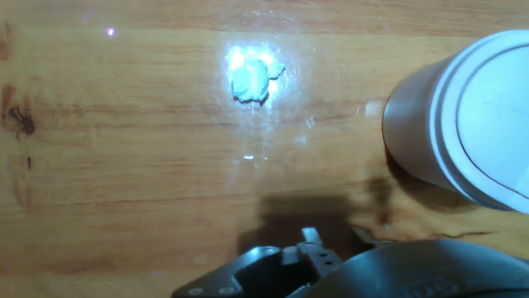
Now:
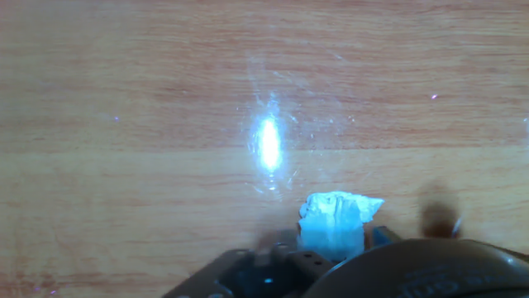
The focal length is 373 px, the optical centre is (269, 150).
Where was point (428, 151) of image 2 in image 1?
[318, 35]
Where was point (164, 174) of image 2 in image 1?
[149, 44]
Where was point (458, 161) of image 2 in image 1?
[336, 43]
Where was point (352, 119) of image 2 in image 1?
[272, 12]
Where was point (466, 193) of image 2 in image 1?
[340, 63]
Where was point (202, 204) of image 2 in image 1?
[173, 65]
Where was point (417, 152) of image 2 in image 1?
[311, 36]
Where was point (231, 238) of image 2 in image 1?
[192, 87]
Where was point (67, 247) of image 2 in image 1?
[88, 88]
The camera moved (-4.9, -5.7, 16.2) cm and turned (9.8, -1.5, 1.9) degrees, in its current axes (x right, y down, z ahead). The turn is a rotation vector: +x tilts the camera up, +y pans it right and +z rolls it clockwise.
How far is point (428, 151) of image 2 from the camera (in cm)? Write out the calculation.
Match in image 1: (318, 35)
Lens distortion: small
Corrected for the turn = (318, 35) rotated by (-9.8, 1.5, -1.9) degrees = (323, 100)
Parallax in x = 323 - 428 = -105 px
Pixels from centre = 323 - 269 = 54 px
Depth = (focal length * move right - pixels from centre * move ahead) / parallax = (373 * (-4.9) - 54 * 16.2) / (-105) = (-1827.7 - 874.8) / (-105) = -2702.5 / (-105) = 25.7 cm
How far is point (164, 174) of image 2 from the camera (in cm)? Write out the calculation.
Match in image 1: (149, 44)
Lens distortion: small
Corrected for the turn = (149, 44) rotated by (-9.8, 1.5, -1.9) degrees = (161, 115)
Parallax in y = 115 - 174 = -59 px
Pixels from centre = 115 - 150 = -35 px
Depth = (focal length * move down - pixels from centre * move ahead) / parallax = (373 * (-5.7) - (-35) * 16.2) / (-59) = (-2126.1 - (-567)) / (-59) = -1559.1 / (-59) = 26.4 cm
